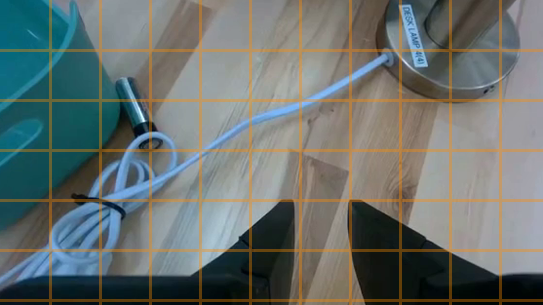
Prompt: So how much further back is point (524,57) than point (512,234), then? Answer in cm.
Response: About 4.7cm.

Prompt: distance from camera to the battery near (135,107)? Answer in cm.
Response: It's 20.1cm away.

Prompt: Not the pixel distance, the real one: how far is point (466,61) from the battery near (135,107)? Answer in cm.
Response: My estimate is 22.1cm.

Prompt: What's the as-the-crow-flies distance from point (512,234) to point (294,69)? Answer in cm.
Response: ~17.8cm

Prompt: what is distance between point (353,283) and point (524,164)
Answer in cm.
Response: About 14.4cm, straight-line.

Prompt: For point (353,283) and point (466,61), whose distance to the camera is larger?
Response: Point (466,61) lies farther out.

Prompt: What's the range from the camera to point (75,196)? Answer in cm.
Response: Its depth is about 16.8cm.

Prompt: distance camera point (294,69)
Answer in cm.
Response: I'd estimate 22.7cm.

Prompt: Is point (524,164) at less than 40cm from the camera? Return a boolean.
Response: True

